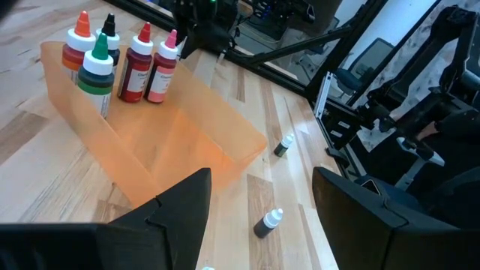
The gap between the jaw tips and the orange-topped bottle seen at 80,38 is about 11 in.
